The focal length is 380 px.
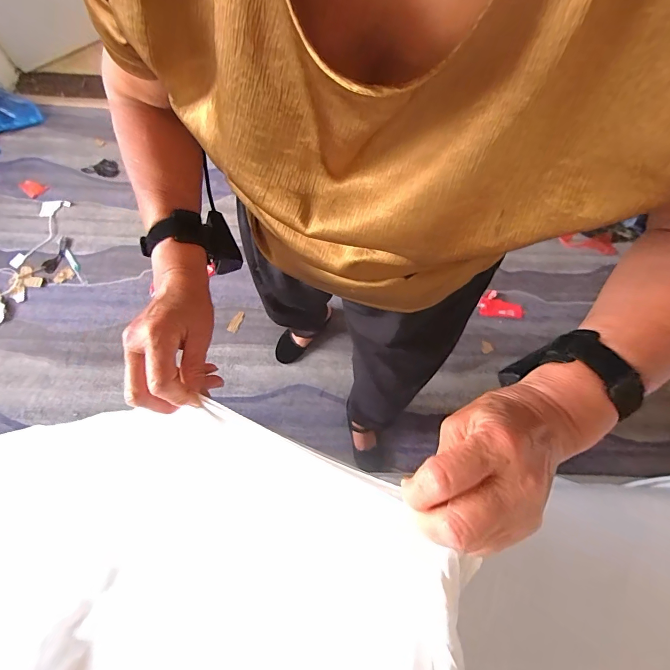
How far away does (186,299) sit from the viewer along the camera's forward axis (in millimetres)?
325

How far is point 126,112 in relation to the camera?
328mm

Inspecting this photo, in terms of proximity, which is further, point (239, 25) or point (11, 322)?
point (11, 322)

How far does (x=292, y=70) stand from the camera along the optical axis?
18.2 centimetres

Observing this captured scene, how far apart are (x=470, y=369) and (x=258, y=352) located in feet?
2.331

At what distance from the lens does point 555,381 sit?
0.904ft

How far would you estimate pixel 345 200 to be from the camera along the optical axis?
0.792ft

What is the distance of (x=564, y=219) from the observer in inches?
8.60

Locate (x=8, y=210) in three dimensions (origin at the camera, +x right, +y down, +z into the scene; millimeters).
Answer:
(-1241, -473, 1293)

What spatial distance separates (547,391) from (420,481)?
0.117 metres

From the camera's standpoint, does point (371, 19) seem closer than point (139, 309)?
Yes

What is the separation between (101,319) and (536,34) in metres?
1.371

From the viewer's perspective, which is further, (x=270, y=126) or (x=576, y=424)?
(x=576, y=424)

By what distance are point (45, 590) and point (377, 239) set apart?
66.9cm

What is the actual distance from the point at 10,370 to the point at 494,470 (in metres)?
1.415

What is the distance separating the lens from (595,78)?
15.9 centimetres

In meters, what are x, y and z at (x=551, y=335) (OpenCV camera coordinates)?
(0.714, -0.007, 1.315)

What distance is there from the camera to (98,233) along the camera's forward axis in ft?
4.222

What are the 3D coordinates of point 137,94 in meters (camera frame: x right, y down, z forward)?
(-0.182, -0.221, 0.312)

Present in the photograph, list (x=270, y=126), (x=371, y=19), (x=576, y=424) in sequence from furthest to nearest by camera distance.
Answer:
1. (x=576, y=424)
2. (x=270, y=126)
3. (x=371, y=19)

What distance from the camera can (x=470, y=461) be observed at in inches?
8.70

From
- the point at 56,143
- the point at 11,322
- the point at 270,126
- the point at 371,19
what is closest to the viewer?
the point at 371,19

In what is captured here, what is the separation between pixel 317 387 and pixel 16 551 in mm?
794
